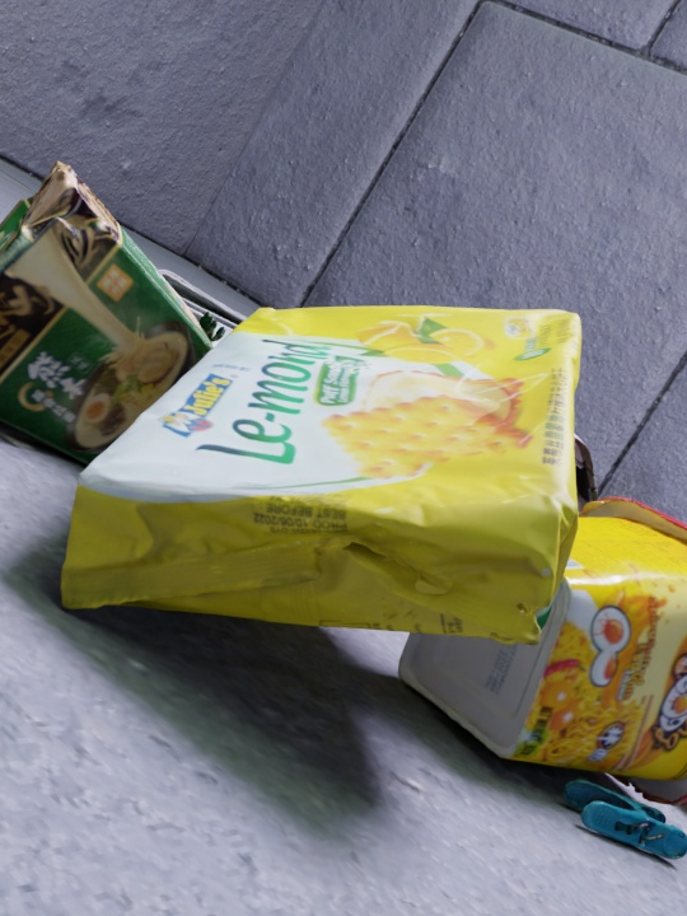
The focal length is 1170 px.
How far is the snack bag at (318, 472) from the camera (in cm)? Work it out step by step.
Endpoints: (78, 478), (577, 518)
Physical size ~ 19.2 cm
Size in the image = sqrt((577 - 78)**2 + (518 - 478)**2) = 501 px
Depth = focal length * physical size / size in the image = 1170 * 19.2 / 501 = 44.8 cm
